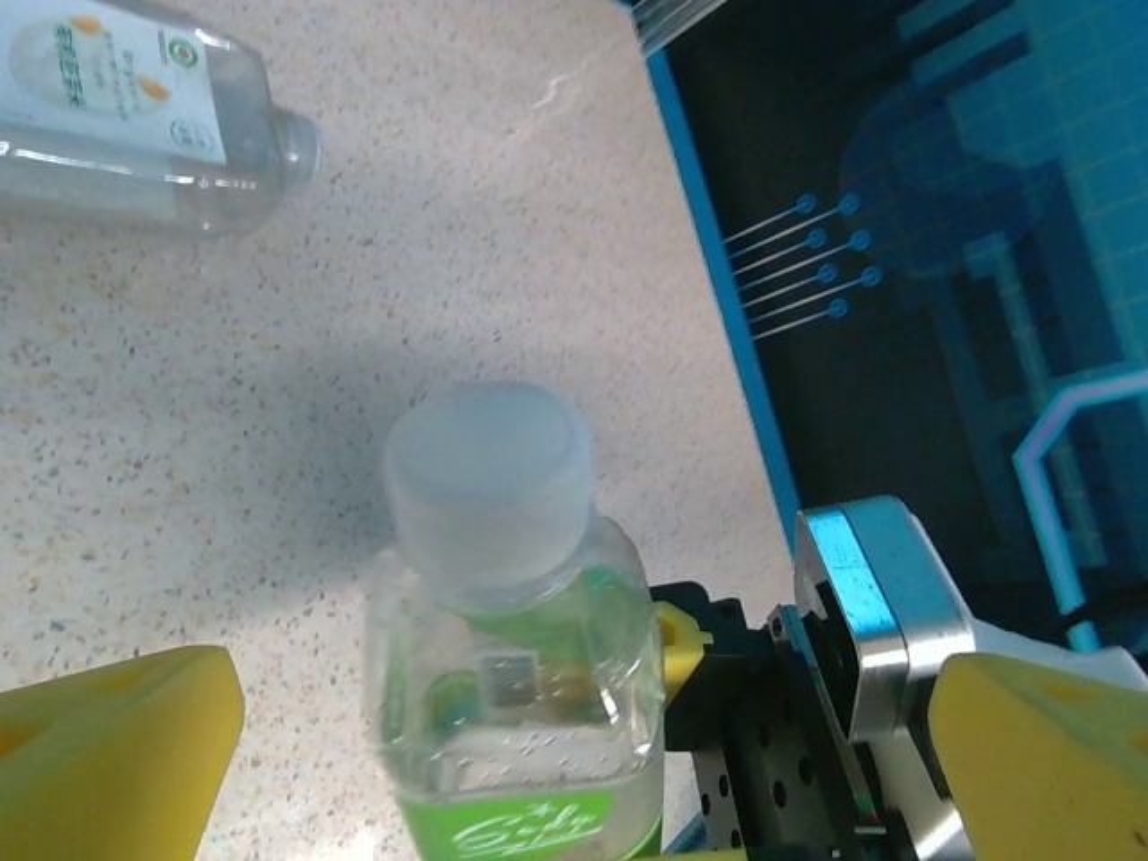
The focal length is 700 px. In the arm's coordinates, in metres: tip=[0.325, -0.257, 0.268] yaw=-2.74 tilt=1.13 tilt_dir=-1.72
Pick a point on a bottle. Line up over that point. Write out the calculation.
Bottle: pixel (515, 700)
Spot straight below the gripper: (382, 694)
Gap right in the image ≈ 0.017 m
Gap up in the image ≈ -0.001 m
Image right, in the arm's axes = (cos(yaw), sin(yaw)) = (cos(-2.74), sin(-2.74)) = (-0.920, -0.391)
Image up, in the arm's axes = (-sin(yaw), cos(yaw)) = (0.391, -0.920)
Move = gap right × image right + gap up × image up = 0.017 × (-0.920, -0.391) + (-0.001) × (0.391, -0.920) = (-0.016, -0.006) m
Goal = tip + move = (0.325, -0.257) + (-0.016, -0.006) = (0.309, -0.263) m
Length of the move = √((-0.016)² + (-0.006)²) = 0.017 m
Lined up before the move (within 0.02 m)? 0.017 < 0.02, so yes
